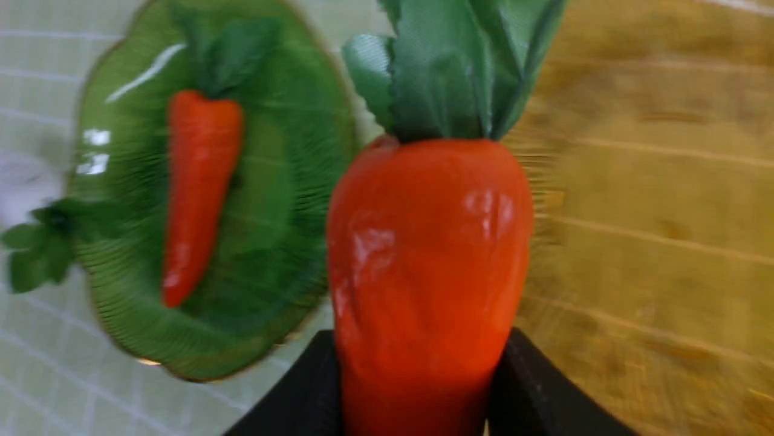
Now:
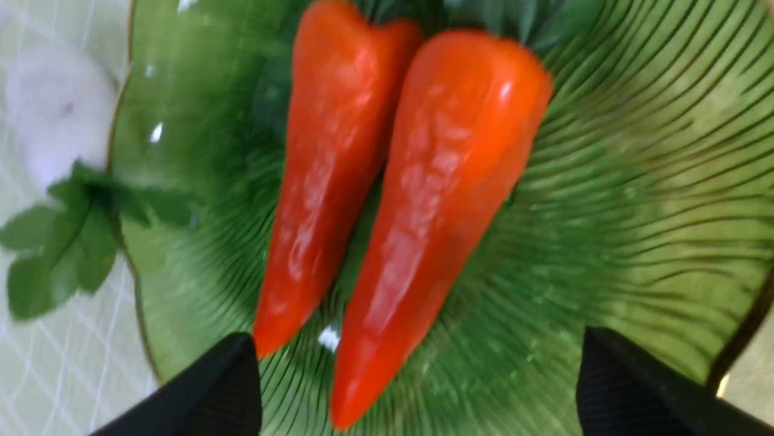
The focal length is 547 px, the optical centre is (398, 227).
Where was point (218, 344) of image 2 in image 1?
on the gripper
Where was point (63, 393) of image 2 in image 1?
out of view
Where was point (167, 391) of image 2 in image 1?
on the gripper
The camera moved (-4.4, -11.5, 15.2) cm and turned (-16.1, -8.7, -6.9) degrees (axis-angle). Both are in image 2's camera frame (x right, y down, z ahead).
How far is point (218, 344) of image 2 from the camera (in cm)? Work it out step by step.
Same point in image 1: it moves with the camera, so can't triangulate
Depth ≈ 10.9 cm
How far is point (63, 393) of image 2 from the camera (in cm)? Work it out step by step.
Same point in image 1: out of view, so can't triangulate
Depth ≈ 36.4 cm
